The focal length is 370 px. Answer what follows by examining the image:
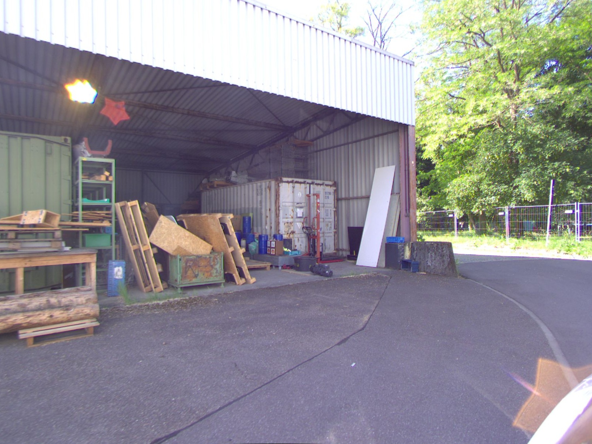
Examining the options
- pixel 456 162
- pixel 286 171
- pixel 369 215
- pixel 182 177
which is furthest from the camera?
pixel 456 162

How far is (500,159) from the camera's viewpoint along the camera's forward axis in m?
21.2

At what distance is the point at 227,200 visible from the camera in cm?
1391

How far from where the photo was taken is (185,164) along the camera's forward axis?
65.3ft

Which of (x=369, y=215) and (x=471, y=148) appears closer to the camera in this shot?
(x=369, y=215)

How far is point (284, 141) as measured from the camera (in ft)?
44.9

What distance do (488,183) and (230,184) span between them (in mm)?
13763

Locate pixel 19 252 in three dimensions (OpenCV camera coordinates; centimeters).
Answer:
(-423, 45, 544)

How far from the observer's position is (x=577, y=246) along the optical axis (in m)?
14.8

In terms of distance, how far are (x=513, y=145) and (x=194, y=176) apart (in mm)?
16866

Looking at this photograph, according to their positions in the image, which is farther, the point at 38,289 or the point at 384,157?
the point at 384,157

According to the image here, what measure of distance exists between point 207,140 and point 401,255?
9830 millimetres

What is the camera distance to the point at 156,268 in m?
6.92

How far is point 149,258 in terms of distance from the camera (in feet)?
26.0

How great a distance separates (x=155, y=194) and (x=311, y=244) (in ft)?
40.0

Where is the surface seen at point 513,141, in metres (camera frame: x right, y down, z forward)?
(10.55, -3.76, 18.33)

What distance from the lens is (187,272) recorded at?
22.5 ft

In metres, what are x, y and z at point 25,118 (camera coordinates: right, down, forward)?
(-9.05, -3.34, 11.86)

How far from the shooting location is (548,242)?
643 inches

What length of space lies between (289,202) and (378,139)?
334 centimetres

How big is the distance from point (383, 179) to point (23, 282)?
919cm

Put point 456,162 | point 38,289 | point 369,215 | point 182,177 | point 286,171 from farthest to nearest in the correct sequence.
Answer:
point 456,162 → point 182,177 → point 286,171 → point 369,215 → point 38,289
